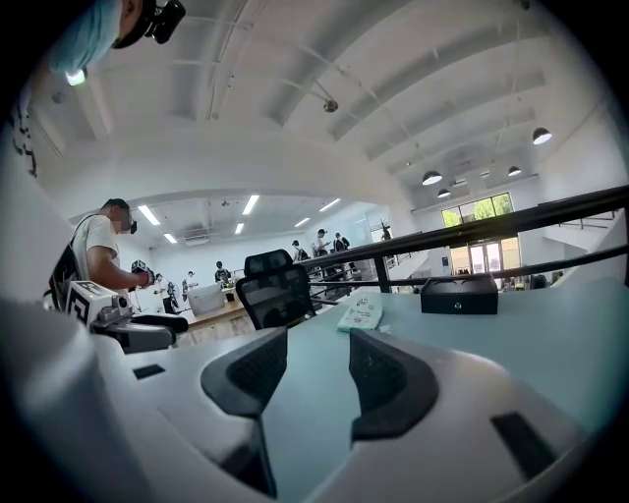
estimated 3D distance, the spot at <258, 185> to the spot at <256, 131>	121 centimeters.
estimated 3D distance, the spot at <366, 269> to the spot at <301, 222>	300 centimeters.
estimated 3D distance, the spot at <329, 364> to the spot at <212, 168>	247 centimeters.
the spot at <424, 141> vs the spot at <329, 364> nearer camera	The spot at <329, 364>.
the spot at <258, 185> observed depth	205 centimeters.
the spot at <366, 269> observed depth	395 centimeters.
